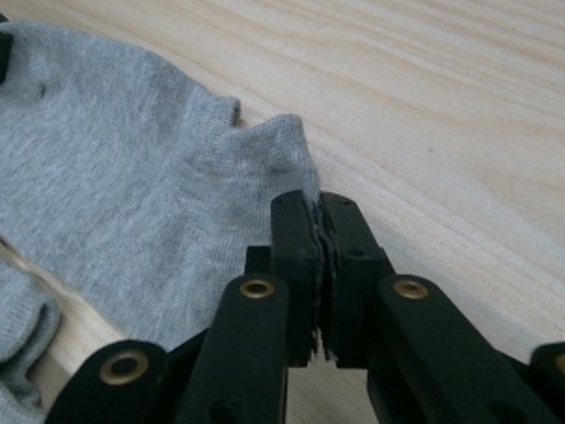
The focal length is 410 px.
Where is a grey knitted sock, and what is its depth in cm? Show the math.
Location: (96, 154)
Edges: (32, 260), (176, 70)
Apparent size = √((176 - 32)² + (260 - 70)²) = 238 px
Actual size ≈ 7.5 cm
Distance from the camera = focal length × actual size / apparent size = 410 × 7.5 / 238 = 12.9 cm
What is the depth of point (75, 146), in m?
0.137
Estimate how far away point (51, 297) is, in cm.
12.3
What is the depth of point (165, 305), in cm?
9.7
